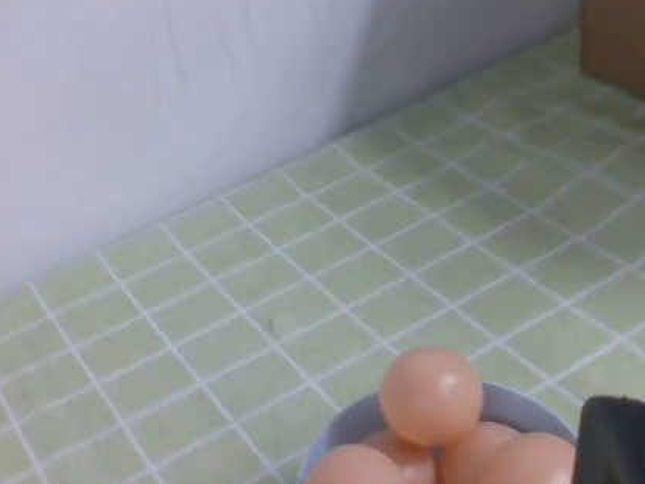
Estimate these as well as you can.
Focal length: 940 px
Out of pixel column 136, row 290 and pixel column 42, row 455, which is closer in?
Pixel column 42, row 455

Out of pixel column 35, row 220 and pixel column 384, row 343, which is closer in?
Pixel column 384, row 343

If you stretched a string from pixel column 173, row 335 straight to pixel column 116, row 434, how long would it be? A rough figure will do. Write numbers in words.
Eighty-three millimetres

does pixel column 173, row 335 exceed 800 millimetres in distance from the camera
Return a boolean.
False

